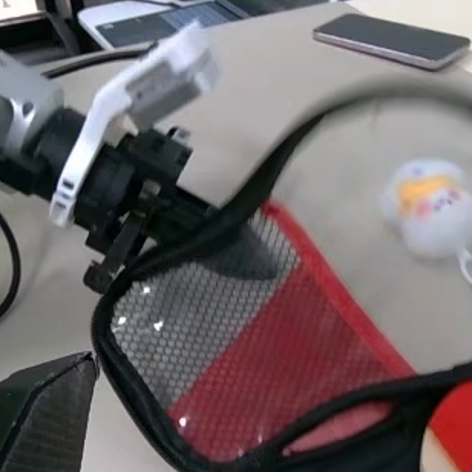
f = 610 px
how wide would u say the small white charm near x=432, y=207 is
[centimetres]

4.4 centimetres

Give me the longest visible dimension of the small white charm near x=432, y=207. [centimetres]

6.3 centimetres

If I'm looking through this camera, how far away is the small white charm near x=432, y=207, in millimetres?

347 millimetres

